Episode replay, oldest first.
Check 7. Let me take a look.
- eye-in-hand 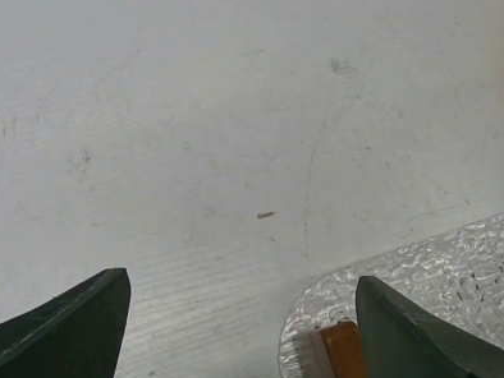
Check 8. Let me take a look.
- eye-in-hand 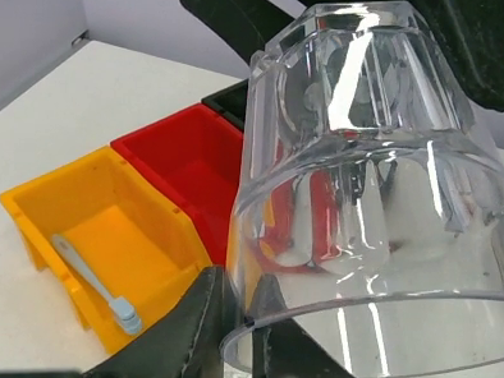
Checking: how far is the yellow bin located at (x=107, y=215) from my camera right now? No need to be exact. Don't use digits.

Fifty-six centimetres

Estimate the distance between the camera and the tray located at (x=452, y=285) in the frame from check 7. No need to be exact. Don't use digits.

Thirty-four centimetres

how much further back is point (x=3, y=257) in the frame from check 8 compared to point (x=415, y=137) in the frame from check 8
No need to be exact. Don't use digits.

Forty centimetres

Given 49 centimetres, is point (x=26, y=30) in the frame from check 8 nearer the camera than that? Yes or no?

No

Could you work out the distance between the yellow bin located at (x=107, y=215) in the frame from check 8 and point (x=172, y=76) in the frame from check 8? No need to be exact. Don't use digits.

Twenty-nine centimetres

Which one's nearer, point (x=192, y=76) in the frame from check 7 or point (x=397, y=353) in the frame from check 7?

Point (x=397, y=353) in the frame from check 7

